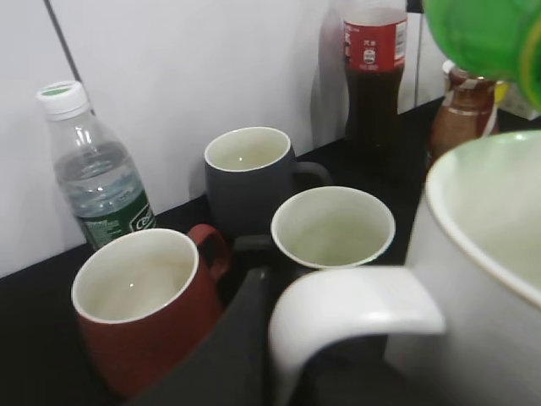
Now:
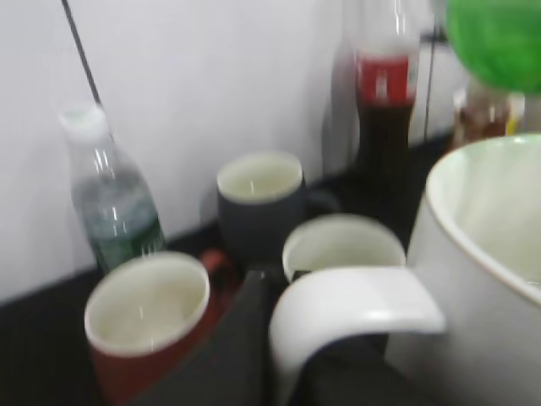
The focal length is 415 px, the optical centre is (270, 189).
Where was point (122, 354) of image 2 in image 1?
[112, 327]
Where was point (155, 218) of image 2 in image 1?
[142, 194]
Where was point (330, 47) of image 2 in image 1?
[315, 14]
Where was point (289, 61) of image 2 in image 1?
[274, 29]
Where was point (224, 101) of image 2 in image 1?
[208, 73]
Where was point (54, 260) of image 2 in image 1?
[43, 240]
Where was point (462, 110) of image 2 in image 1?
[451, 75]
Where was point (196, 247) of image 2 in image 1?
[185, 221]
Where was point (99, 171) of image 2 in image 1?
[81, 147]
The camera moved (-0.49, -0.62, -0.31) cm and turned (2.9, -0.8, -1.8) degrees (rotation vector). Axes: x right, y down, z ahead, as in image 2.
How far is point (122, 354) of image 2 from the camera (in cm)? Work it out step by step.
Match in image 1: (112, 327)
Lens distortion: small
With the camera's turn undone = (112, 327) rotated by (-2.9, 0.8, 1.8) degrees = (111, 345)
Disparity in x = 111 − 122 = -11 px
Pixels from centre = 111 − 270 = -159 px
Depth = (focal length × move right − pixels from centre × move ahead) ÷ disparity = (415 × (-0.49) − (-159) × (-0.31)) ÷ (-11) = (-203.35 − 49.29) ÷ (-11) = -252.64 ÷ (-11) = 23.0 cm
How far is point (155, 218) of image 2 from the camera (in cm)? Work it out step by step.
Match in image 1: (142, 194)
Lens distortion: small
With the camera's turn undone = (142, 194) rotated by (-2.9, 0.8, 1.8) degrees = (148, 211)
Disparity in x = 148 − 155 = -7 px, too small to triangulate
Depth by eye ≈ 33.9 cm
